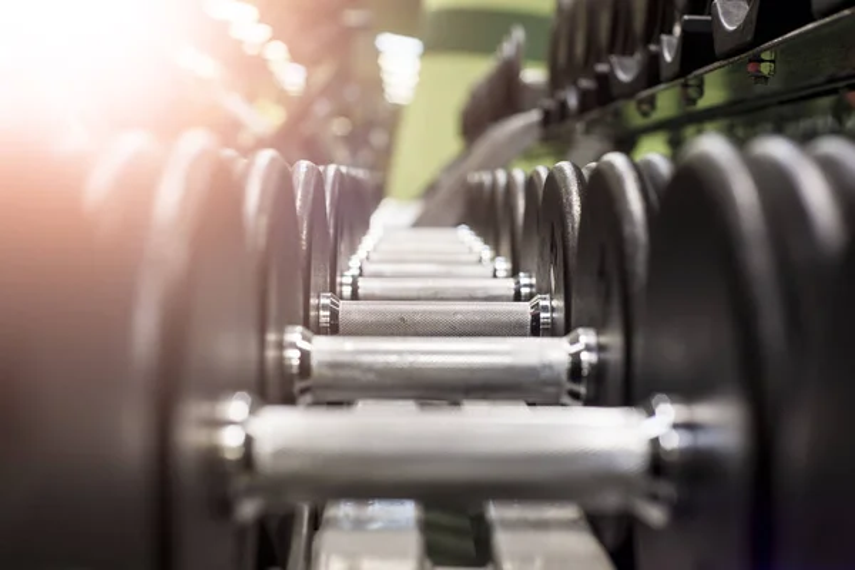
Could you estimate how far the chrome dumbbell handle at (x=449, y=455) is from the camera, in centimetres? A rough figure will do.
57 centimetres

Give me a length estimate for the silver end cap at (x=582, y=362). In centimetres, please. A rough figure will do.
3 centimetres

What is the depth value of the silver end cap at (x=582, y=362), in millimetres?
688 millimetres

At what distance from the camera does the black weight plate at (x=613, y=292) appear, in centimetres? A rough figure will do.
67 centimetres

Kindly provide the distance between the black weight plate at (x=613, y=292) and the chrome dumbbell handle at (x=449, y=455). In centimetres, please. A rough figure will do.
14 centimetres

